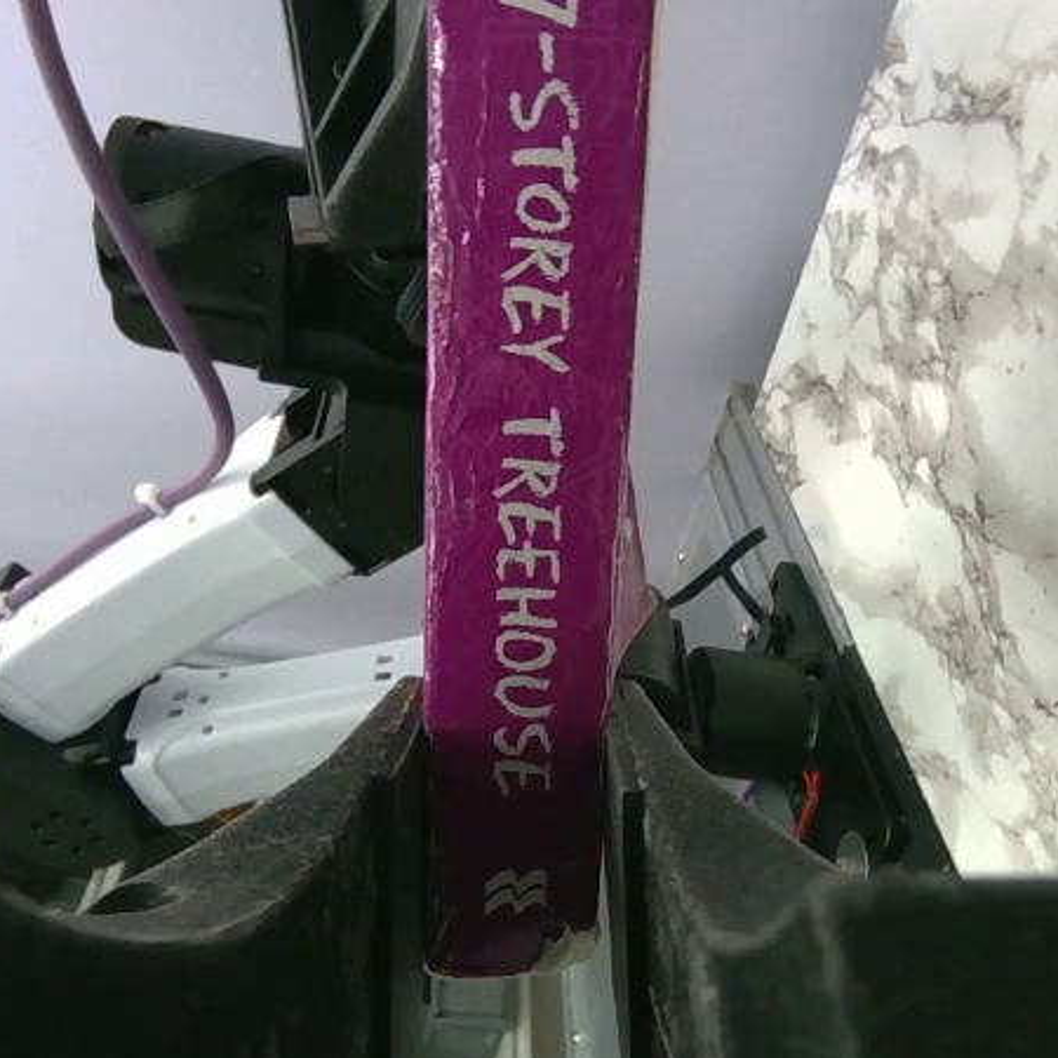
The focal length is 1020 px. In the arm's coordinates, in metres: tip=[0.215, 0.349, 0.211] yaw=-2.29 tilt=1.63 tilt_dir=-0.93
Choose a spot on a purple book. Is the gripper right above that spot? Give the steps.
Purple book: pixel (539, 59)
Where the gripper would land: right of the image
Gap right in the image ~ 0.083 m (as if seen from straight overhead; perspective puts the point's pixel left of the landing spot)
Gap up in the image ~ 0.002 m
Image right, in the arm's axes = (cos(yaw), sin(yaw)) = (cos(-2.29), sin(-2.29)) = (-0.659, -0.752)
Image up, in the arm's axes = (-sin(yaw), cos(yaw)) = (0.752, -0.659)
Move = gap right * image right + gap up * image up = 0.083 * (-0.659, -0.752) + 0.002 * (0.752, -0.659) = (-0.053, -0.064) m
Target = tip + move = (0.215, 0.349) + (-0.053, -0.064) = (0.162, 0.285) m
Distance to move = sqrt((-0.053)**2 + (-0.064)**2) = 0.083 m
Lined up (within 0.02 m)? 0.083 >= 0.02, so no
